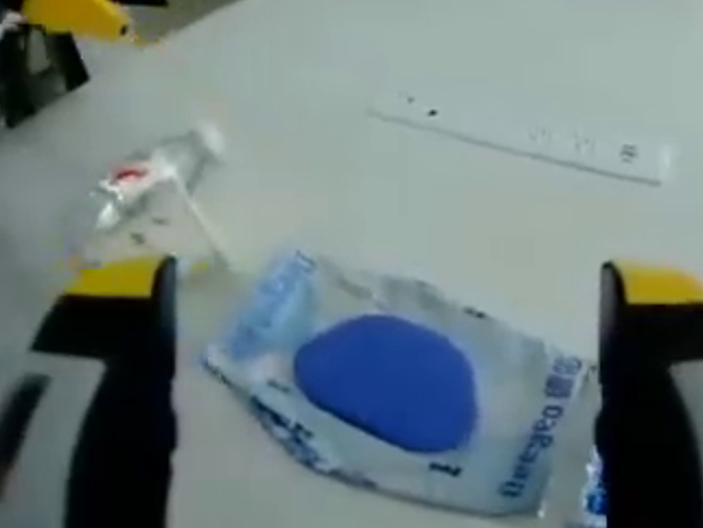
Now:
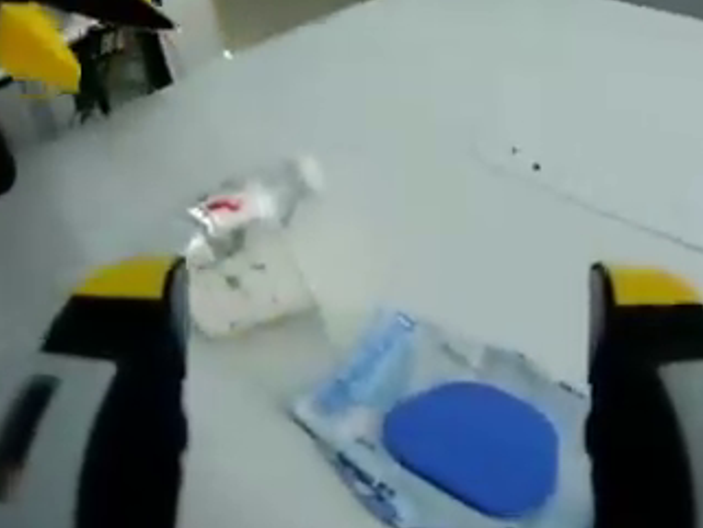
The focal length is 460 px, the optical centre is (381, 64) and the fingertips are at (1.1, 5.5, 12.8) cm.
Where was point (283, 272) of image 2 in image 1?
[185, 225]
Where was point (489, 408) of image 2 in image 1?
[397, 341]
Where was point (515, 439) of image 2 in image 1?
[428, 371]
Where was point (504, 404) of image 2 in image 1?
[412, 335]
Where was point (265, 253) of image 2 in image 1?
[167, 210]
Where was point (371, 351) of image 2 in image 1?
[273, 293]
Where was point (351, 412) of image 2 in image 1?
[261, 356]
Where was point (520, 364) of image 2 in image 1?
[422, 293]
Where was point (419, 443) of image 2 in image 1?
[332, 382]
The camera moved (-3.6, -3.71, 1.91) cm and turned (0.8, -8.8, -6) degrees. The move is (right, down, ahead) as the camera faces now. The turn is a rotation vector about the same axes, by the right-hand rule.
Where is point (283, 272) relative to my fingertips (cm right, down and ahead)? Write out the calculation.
Match in image 1: (185, 225)
Lens distortion: too large to triangulate
Depth by eye ≈ 27.2 cm
Right of the camera ≈ -6.4 cm
Down from the camera ≈ 13.5 cm
Offset = (right, down, depth) - fingertips = (-6.4, 13.5, 27.2) - (1.1, 5.5, 12.8) = (-7.5, 8.0, 14.4) cm
If I closed now, would that point be between the fingertips? no
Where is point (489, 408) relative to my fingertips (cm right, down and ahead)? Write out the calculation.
Match in image 1: (397, 341)
Lens distortion: too large to triangulate
Depth by eye ≈ 21.0 cm
Right of the camera ≈ 6.4 cm
Down from the camera ≈ 20.4 cm
Offset = (right, down, depth) - fingertips = (6.4, 20.4, 21.0) - (1.1, 5.5, 12.8) = (5.3, 14.9, 8.2) cm
If I closed now, would that point be between the fingertips? no
